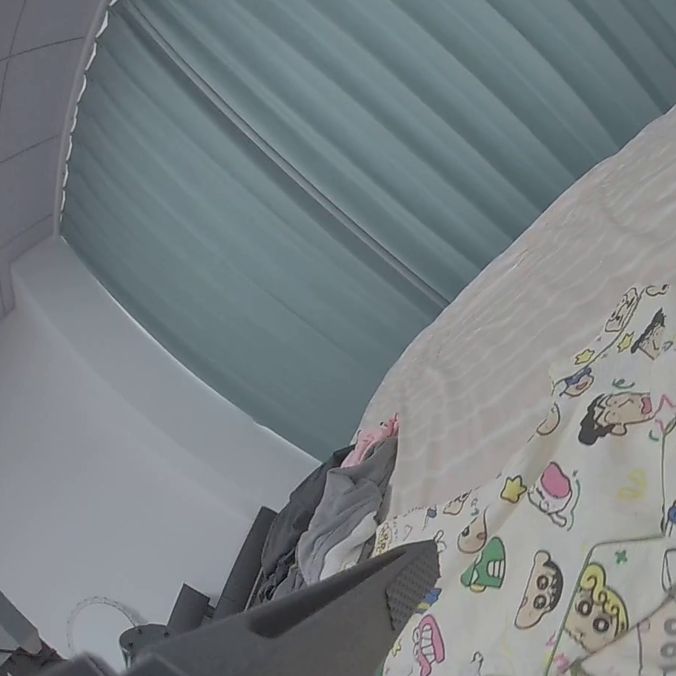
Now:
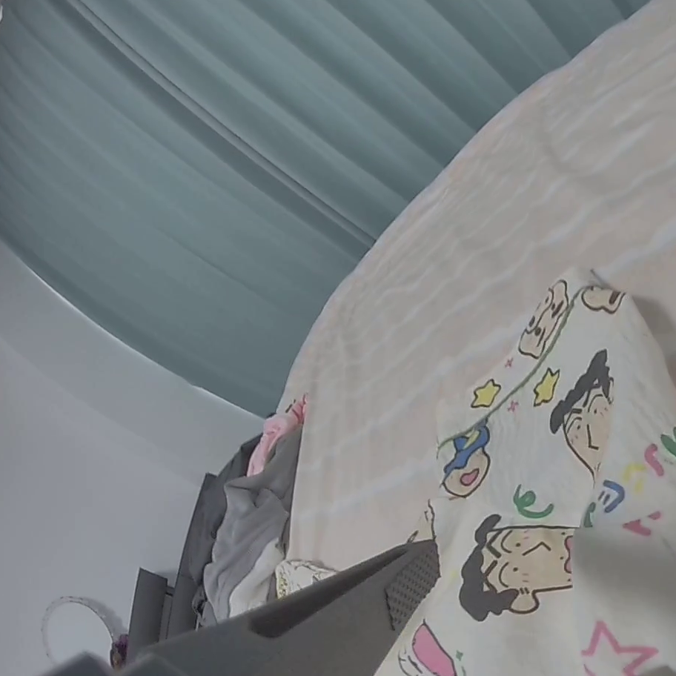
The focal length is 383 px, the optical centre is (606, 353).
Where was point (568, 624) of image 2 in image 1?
[646, 420]
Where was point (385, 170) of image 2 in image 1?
[460, 240]
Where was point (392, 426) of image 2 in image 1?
[503, 400]
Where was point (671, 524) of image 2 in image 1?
out of view
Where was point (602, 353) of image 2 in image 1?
[662, 311]
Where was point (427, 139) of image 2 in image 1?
[498, 216]
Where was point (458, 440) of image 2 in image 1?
[568, 379]
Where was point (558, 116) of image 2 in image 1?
[616, 195]
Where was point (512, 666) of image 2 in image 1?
[613, 455]
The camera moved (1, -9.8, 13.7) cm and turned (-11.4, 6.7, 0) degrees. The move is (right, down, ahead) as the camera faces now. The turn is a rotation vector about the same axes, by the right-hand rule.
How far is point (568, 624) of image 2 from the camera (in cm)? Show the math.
Match in image 1: (646, 420)
Lens distortion: too large to triangulate
Estimated depth ≈ 11.4 cm
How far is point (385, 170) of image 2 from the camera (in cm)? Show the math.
Match in image 1: (460, 240)
Lens distortion: too large to triangulate
Estimated depth ≈ 113.5 cm
